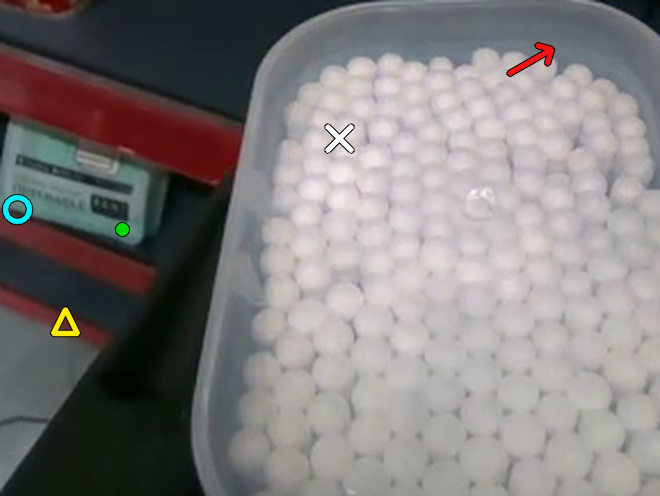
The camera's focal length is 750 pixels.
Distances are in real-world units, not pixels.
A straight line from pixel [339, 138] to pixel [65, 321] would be 1.251 m long.
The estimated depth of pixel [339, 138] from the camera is 0.111 m.
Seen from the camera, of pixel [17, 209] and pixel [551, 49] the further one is pixel [17, 209].
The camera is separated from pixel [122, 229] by 0.833 m.
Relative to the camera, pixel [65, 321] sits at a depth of 1.278 m.
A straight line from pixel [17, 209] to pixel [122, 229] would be 0.129 m long.
